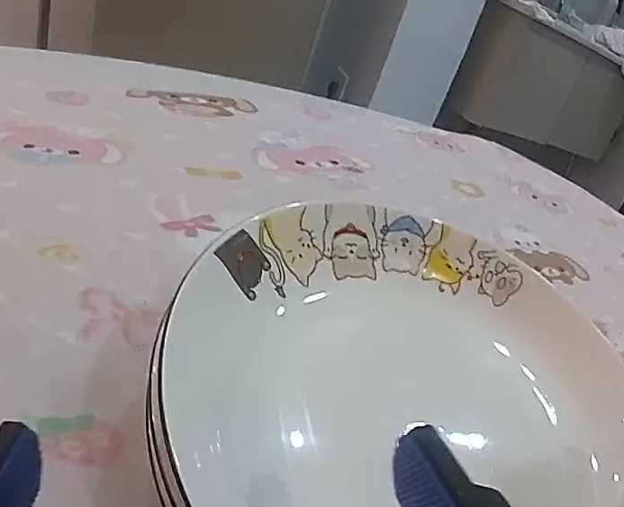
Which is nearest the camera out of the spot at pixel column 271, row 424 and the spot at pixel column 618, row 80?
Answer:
the spot at pixel column 271, row 424
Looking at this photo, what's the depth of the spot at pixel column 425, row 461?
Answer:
approximately 9.9 cm
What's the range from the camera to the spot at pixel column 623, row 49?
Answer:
approximately 165.5 cm
